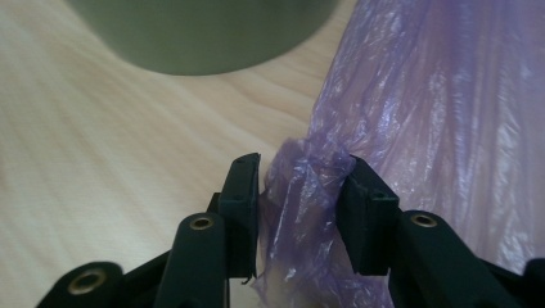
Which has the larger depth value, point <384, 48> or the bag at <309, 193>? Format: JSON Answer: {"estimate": "point <384, 48>"}
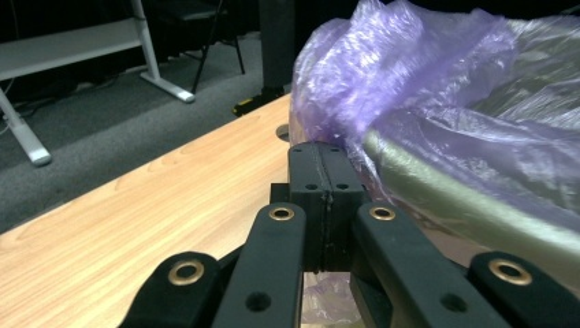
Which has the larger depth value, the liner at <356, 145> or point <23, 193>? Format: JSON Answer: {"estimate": "point <23, 193>"}
